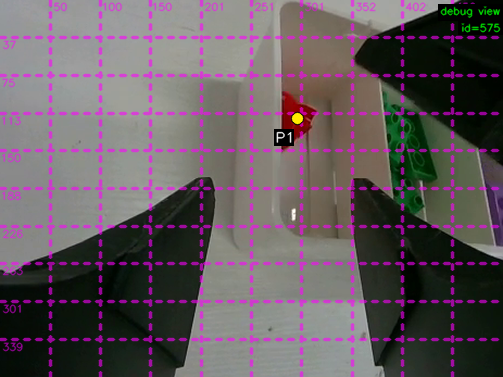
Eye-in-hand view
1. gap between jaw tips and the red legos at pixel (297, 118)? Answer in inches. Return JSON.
{"result_in": 6.2}
